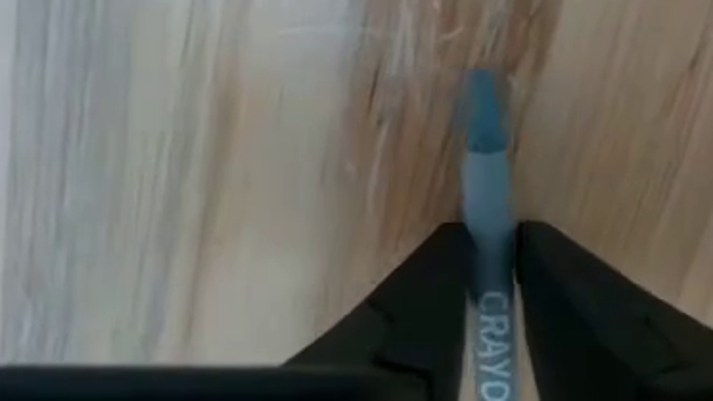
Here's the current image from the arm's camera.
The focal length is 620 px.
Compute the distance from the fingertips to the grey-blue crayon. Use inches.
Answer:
It measures 0.7 inches.
